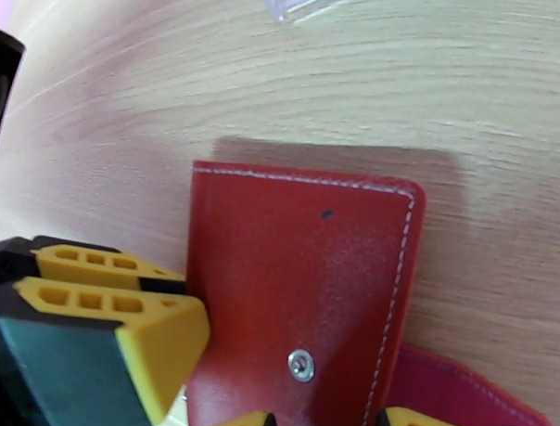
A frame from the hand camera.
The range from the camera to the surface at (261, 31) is 12.7 centimetres.
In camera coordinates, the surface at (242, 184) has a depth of 11.3 centimetres.
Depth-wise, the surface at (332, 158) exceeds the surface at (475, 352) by 2.3 centimetres.
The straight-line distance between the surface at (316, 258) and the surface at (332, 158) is 3.1 centimetres.
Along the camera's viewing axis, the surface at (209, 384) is 12.7 centimetres out.
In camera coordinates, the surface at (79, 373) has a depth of 8.6 centimetres.
